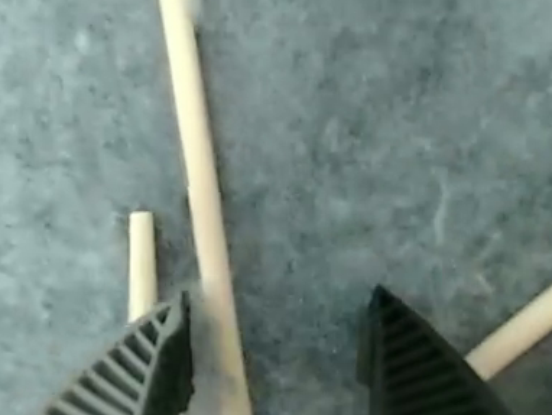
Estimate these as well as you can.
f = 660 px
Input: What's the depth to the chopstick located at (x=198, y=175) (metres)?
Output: Looks like 0.14 metres.
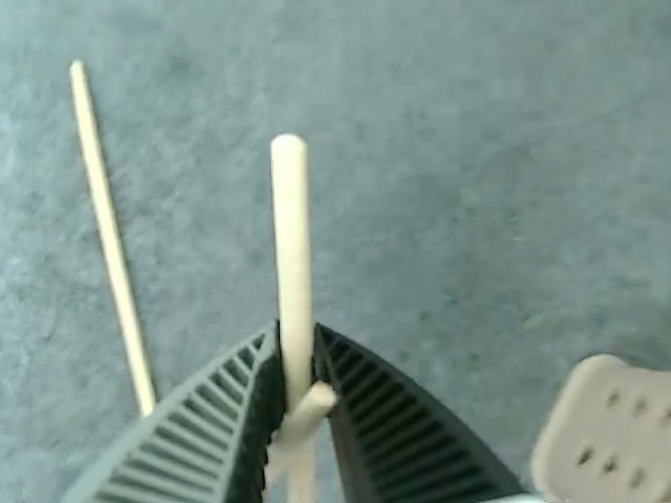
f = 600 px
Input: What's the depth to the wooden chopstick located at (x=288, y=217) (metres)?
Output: Looks like 0.12 metres.
